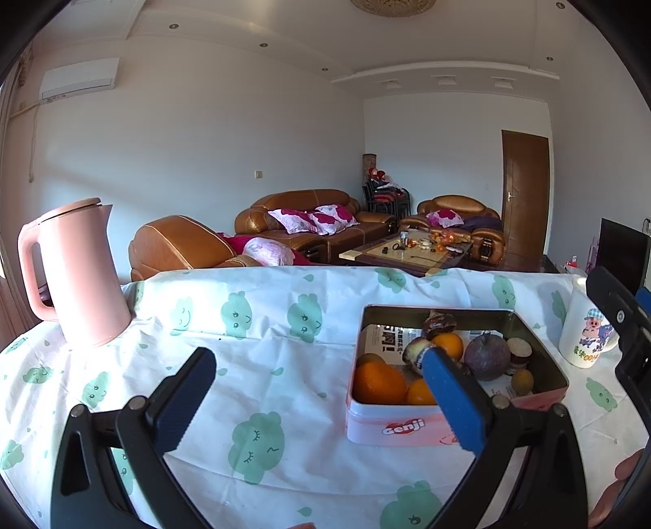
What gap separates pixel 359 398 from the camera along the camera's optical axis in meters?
0.18

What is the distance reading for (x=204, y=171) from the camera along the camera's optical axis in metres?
2.20

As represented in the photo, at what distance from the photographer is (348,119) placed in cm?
379.4

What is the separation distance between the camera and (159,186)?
6.149 feet

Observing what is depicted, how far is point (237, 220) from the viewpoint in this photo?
2.60 m

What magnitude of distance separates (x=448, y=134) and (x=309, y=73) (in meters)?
2.50

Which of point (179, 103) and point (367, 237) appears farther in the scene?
point (367, 237)

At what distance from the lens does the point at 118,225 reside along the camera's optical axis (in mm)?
1648

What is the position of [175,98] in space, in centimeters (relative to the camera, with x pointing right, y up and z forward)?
(-142.2, 178.5, 168.0)

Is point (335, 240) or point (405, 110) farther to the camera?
point (405, 110)

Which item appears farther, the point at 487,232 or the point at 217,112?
the point at 487,232

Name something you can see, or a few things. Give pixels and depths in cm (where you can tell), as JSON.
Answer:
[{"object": "counter", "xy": [285, 309], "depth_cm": 31.3}, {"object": "pink electric kettle", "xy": [77, 277]}]

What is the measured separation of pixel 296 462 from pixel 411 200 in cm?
457.7

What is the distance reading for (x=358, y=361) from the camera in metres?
0.21

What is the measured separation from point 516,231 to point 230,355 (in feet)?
15.05

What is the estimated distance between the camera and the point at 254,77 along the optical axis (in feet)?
7.42

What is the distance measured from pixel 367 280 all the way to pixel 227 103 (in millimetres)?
2880

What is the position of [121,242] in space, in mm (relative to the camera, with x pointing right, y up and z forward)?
(-1768, 319, 1706)
